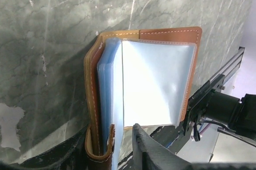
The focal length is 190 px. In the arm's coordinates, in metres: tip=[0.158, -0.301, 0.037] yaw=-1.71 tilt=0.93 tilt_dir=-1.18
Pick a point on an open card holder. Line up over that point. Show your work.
Open card holder: at (155, 76)
Where the gripper would land: (87, 111)
Offset right in the picture ≈ 0.048 m
Offset up in the picture ≈ 0.030 m
Picture right, in the arm's axes = (cos(yaw), sin(yaw)) = (cos(-1.71), sin(-1.71)) = (-0.139, -0.990)
Picture up, in the arm's axes = (-sin(yaw), cos(yaw)) = (0.990, -0.139)
Move = offset right * picture right + offset up * picture up = 0.048 * (-0.139, -0.990) + 0.030 * (0.990, -0.139) = (0.023, -0.052) m
New position = tip + move = (0.158, -0.301) + (0.023, -0.052) = (0.181, -0.353) m
Length of the move = sqrt(0.023^2 + (-0.052)^2) = 0.057 m
Lined up already (within 0.02 m)? 0.057 >= 0.02, so no
